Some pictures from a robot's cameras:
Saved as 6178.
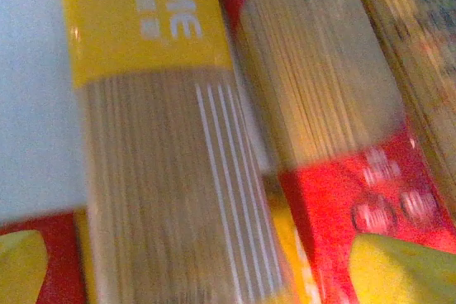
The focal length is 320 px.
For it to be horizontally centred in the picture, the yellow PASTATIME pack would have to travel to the right.
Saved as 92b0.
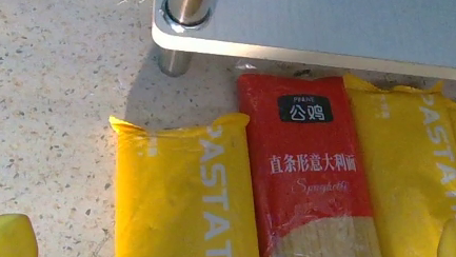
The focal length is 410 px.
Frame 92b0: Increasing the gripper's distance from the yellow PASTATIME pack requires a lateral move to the left.
